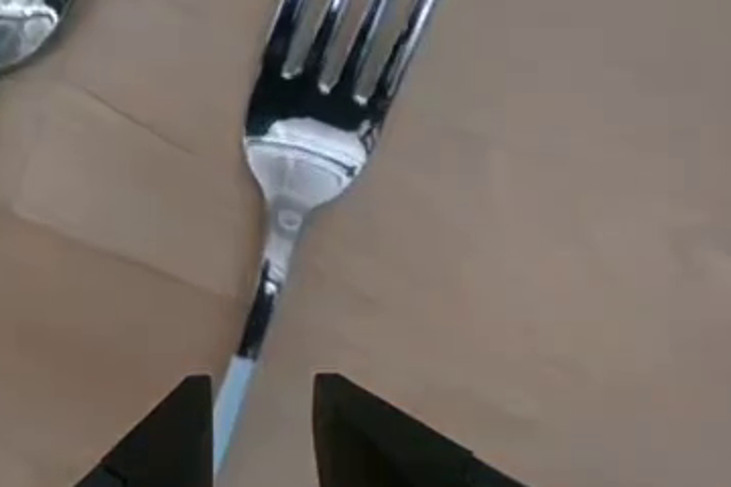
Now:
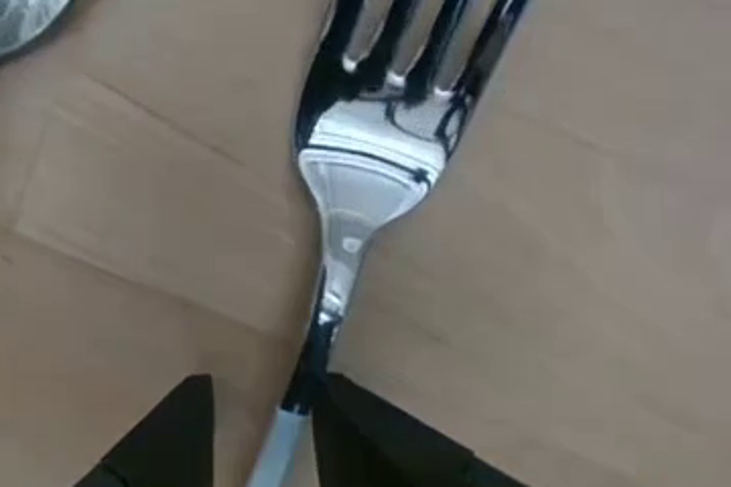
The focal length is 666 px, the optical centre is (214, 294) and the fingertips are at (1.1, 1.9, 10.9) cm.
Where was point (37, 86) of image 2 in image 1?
[31, 92]
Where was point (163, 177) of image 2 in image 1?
[134, 167]
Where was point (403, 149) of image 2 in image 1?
[331, 144]
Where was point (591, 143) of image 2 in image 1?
[485, 137]
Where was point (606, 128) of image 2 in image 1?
[497, 125]
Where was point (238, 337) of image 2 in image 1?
[197, 299]
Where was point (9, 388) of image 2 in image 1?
[10, 342]
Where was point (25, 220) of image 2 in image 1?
[21, 201]
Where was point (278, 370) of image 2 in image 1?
[232, 325]
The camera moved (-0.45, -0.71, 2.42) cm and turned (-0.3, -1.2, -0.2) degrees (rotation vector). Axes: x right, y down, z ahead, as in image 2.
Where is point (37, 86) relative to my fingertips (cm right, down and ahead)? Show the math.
Match in image 1: (31, 92)
Lens distortion: small
Corrected for the turn = (31, 92) rotated by (0.3, 1.2, 0.2) degrees = (46, 89)
Disparity in x = 46 - 37 = 9 px, too small to triangulate
Depth by eye: about 10.3 cm
Right of the camera = (x - centre x) * depth / focal length = (37 - 214) * 10.3 / 666 = -2.7 cm
Down from the camera = (y - centre y) * depth / focal length = (86 - 294) * 10.3 / 666 = -3.2 cm
From the fingertips = (right, down, depth) - fingertips = (-2.7, -3.2, 10.3) - (1.1, 1.9, 10.9) = (-3.8, -5.1, -0.6) cm
Between the fingers? no
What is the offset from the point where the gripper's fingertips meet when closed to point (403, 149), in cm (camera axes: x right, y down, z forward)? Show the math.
Match in image 1: (331, 144)
Lens distortion: small
Corrected for the turn = (331, 144) rotated by (0.3, 1.2, 0.2) degrees = (346, 140)
Disparity in x = 346 - 403 = -57 px
Pixels from centre = 346 - 214 = 132 px
Depth = (focal length * move right - pixels from centre * move ahead) / disparity = (666 * (-0.45) - 132 * 2.42) / (-57) = (-299.7 - 319.44) / (-57) = -619.14 / (-57) = 10.9 cm
Right of the camera = (x - centre x) * depth / focal length = (403 - 214) * 10.9 / 666 = 3.1 cm
Down from the camera = (y - centre y) * depth / focal length = (149 - 294) * 10.9 / 666 = -2.4 cm
From the fingertips = (right, down, depth) - fingertips = (3.1, -2.4, 10.9) - (1.1, 1.9, 10.9) = (2.0, -4.3, 0.0) cm
Between the fingers? no
